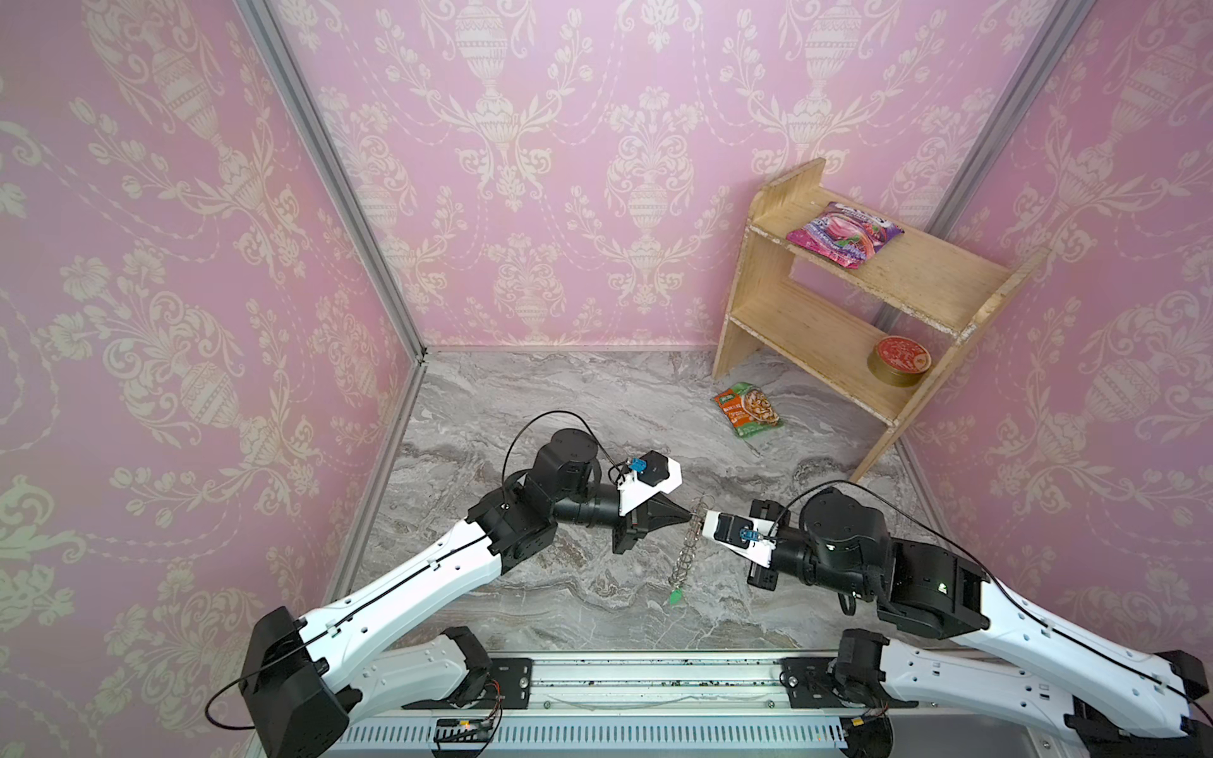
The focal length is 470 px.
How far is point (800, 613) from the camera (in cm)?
82.2
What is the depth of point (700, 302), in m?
1.16
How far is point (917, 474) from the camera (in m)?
1.05
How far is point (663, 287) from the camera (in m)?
1.13
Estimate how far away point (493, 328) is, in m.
1.23
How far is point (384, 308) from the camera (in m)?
1.13
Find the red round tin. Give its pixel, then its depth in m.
(899, 360), 0.866 m
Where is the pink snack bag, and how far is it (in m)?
(846, 235), 0.767 m
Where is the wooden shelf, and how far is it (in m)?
(889, 366), 0.861 m
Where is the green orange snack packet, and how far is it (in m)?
(749, 411), 1.091 m
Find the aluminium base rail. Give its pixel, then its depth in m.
(790, 695), 0.732 m
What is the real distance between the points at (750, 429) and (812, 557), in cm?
54.2
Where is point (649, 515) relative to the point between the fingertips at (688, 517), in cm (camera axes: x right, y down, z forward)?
-5.7, -1.5, -5.0
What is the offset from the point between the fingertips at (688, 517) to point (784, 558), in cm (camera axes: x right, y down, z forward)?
9.4, 1.9, -10.5
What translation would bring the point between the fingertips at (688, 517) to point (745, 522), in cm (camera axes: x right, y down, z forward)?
4.1, -3.0, -13.6
